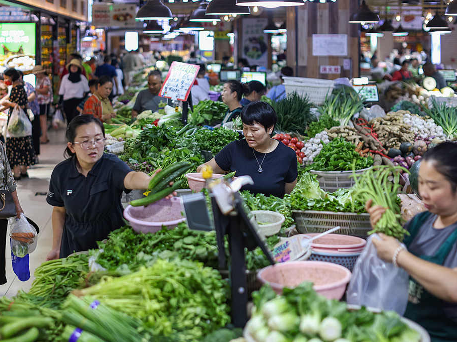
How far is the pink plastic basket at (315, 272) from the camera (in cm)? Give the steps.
Edges: (258, 272), (349, 281)
Real size ~ 37.3 cm
Size in pixels = sqrt((349 - 258)**2 + (281 - 272)**2) = 91 px
Focal length ~ 490 px
Depth = focal length * real size / size in pixels = 490 * 37.3 / 91 = 200.8 cm
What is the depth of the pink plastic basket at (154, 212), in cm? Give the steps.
Edges: (123, 214), (182, 202)
Real size ~ 32.4 cm
Size in pixels = sqrt((182 - 123)**2 + (214 - 202)**2) = 60 px
Depth = focal length * real size / size in pixels = 490 * 32.4 / 60 = 264.6 cm
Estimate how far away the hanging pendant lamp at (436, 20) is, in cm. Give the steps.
Edges: (433, 16), (448, 28)
Real size ~ 33.4 cm
Size in pixels = sqrt((448 - 433)**2 + (28 - 16)**2) = 19 px
Depth = focal length * real size / size in pixels = 490 * 33.4 / 19 = 861.4 cm
